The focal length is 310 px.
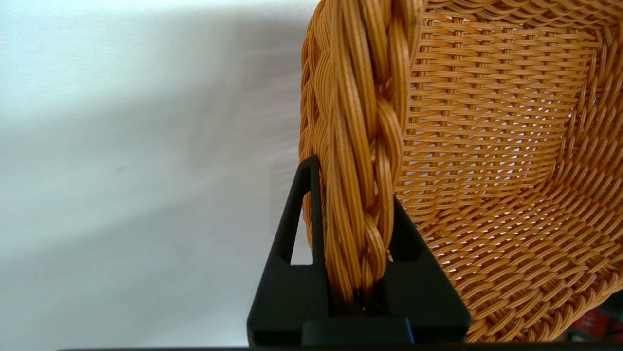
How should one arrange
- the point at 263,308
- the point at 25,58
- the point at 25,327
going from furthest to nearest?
1. the point at 25,327
2. the point at 25,58
3. the point at 263,308

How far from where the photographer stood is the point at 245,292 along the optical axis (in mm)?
211

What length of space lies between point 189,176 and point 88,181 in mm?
46

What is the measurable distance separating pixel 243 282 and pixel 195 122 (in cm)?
10.8

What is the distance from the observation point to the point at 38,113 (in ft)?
0.443

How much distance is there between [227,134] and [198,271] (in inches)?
3.32

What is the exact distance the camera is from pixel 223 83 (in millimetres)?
173

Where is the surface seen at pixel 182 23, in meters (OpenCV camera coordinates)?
(-0.067, -0.078, 0.156)

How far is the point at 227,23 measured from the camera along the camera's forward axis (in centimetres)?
16.7

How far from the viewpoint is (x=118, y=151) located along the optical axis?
154 millimetres

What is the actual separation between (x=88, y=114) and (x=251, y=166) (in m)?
0.085

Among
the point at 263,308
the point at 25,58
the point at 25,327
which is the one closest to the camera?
the point at 263,308

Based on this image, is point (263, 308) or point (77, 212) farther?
point (77, 212)

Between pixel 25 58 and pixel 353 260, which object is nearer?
pixel 353 260

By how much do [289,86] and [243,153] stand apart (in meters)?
0.050

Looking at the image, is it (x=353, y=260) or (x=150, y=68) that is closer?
(x=353, y=260)

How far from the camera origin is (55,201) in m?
0.145

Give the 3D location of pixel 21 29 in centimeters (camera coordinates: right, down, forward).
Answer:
(-11.9, -6.1, 12.7)

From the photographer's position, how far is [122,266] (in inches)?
6.57

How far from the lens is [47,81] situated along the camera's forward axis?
13.4cm

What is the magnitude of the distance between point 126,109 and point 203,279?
0.107m

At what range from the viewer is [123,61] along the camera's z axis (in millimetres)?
147

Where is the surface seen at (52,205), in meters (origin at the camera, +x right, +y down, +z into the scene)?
(-0.123, 0.012, 0.145)
